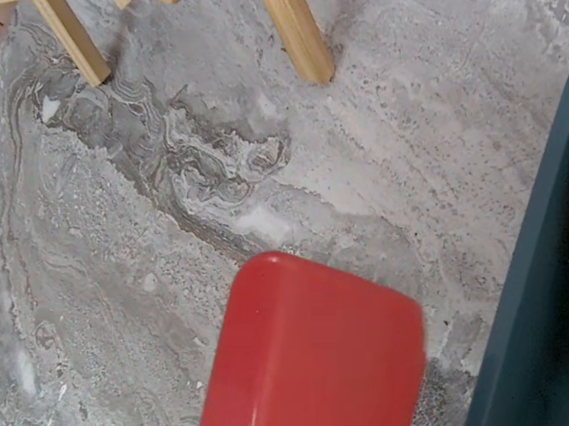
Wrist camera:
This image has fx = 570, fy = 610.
Query: Range to pixel (522,81)?
Result: 24.6 centimeters
Query: Distance from camera: which is greater, pixel (203,253) or pixel (157,90)?
Result: Pixel (157,90)
Query: What's the straight distance from pixel (203,253) over to pixel (522,81)?
Result: 18.1 centimeters
Query: How far into the scene is pixel (188,167), counting from the camera?
Result: 35.0 centimeters
Query: Distance from camera: which is greater, pixel (205,31) or pixel (8,216)?
Result: Pixel (8,216)
Query: Find the distance between pixel (212,110) and the camera.
Result: 35.2 centimeters
Query: What's the spatial distance between pixel (157,90) and pixel (212,110)?
Result: 5.3 centimeters
